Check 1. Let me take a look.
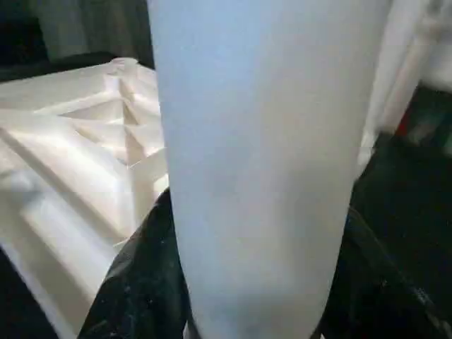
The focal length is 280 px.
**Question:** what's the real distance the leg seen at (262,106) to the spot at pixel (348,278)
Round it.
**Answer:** They're about 2 inches apart.

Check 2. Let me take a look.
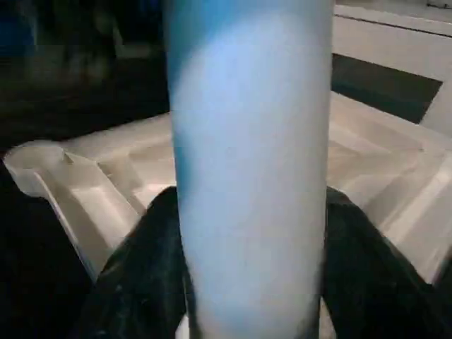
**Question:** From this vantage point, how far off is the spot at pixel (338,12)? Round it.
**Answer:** Looks like 23 inches.

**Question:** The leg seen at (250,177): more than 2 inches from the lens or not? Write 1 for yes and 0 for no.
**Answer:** 1

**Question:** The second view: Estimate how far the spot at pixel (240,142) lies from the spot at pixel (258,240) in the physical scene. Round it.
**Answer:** Roughly 1 inch in a straight line.

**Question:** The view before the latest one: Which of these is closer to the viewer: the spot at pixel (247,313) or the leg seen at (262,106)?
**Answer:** The leg seen at (262,106), by the look of it.

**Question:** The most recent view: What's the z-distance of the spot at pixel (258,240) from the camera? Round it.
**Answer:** I'd say 3 inches.

